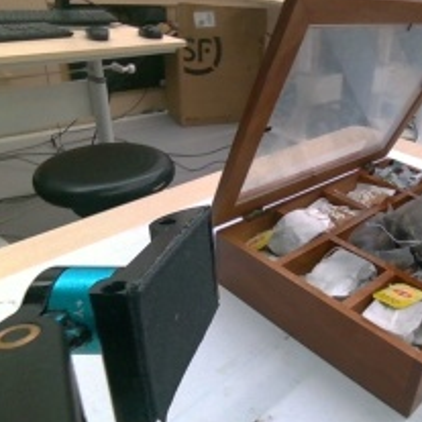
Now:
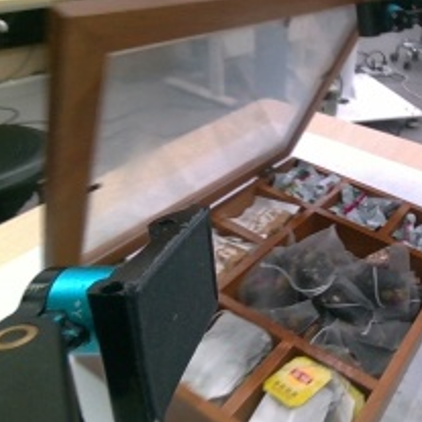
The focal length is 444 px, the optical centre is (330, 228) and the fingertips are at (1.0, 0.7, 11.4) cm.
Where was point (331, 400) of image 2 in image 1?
out of view
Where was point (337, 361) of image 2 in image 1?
out of view
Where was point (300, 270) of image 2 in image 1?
[399, 227]
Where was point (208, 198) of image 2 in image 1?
[324, 177]
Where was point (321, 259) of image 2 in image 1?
[416, 223]
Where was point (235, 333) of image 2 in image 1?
[350, 260]
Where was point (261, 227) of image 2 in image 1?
[365, 200]
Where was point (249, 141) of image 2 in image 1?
[354, 144]
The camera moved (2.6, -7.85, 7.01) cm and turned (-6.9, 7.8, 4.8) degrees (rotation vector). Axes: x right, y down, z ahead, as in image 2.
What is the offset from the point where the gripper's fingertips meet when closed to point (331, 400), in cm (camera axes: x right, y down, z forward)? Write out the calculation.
In image 1: out of view, so can't triangulate
Estimated depth: about 24.0 cm
Right of the camera = (x - centre x) * depth / focal length = (331 - 330) * 24.0 / 444 = 0.1 cm
Down from the camera = (y - centre y) * depth / focal length = (400 - 228) * 24.0 / 444 = 9.3 cm
Offset = (right, down, depth) - fingertips = (0.1, 9.3, 24.0) - (1.0, 0.7, 11.4) = (-0.9, 8.6, 12.6) cm
Between the fingers? no
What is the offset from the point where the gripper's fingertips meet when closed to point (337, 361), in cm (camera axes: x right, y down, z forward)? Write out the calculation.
In image 1: out of view, so can't triangulate
Estimated depth: about 25.9 cm
Right of the camera = (x - centre x) * depth / focal length = (337 - 330) * 25.9 / 444 = 0.4 cm
Down from the camera = (y - centre y) * depth / focal length = (361 - 228) * 25.9 / 444 = 7.8 cm
Offset = (right, down, depth) - fingertips = (0.4, 7.8, 25.9) - (1.0, 0.7, 11.4) = (-0.6, 7.1, 14.5) cm
Between the fingers? no
